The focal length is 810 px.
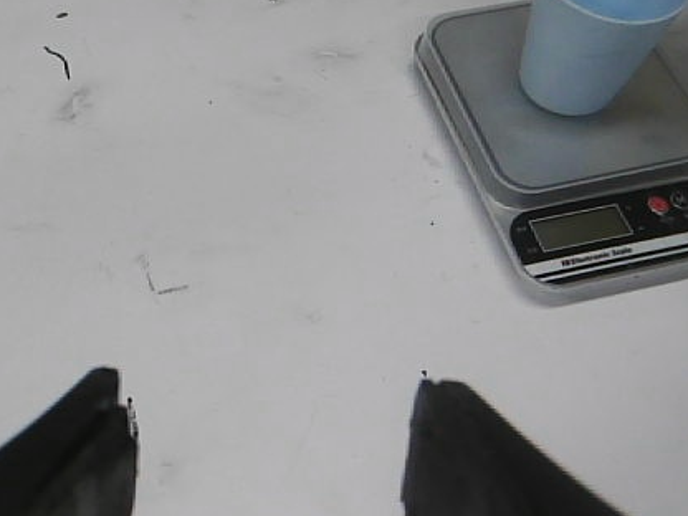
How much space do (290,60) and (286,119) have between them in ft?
0.18

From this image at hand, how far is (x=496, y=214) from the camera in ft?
1.53

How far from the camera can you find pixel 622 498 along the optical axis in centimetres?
40.4

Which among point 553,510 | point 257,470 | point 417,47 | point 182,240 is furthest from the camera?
point 417,47

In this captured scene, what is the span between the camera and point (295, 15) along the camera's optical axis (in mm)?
566

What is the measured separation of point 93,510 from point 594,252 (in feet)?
1.30

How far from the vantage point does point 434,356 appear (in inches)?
17.12

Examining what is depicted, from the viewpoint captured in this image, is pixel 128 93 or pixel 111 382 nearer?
pixel 111 382

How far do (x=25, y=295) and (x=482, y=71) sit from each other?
296mm

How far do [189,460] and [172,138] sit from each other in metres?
0.20

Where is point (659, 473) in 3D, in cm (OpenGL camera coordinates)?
(15.3, -10.5, -41.3)

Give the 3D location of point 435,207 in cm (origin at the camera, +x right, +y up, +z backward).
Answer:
(5.4, 3.0, -48.7)

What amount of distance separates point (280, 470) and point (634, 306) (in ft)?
0.71

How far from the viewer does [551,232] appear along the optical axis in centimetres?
45.9

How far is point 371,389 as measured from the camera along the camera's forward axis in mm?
421

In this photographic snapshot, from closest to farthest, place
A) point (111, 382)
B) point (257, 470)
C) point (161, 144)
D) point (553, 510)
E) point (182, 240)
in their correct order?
point (553, 510) < point (111, 382) < point (257, 470) < point (182, 240) < point (161, 144)

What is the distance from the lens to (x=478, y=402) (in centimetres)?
10.6

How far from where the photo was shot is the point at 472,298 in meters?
0.46

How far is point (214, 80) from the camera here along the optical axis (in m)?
0.53

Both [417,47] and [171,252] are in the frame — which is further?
[417,47]

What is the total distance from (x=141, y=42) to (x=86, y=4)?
54 millimetres

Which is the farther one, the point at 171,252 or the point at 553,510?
the point at 171,252

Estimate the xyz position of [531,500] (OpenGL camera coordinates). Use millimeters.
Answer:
(19, -25, -85)
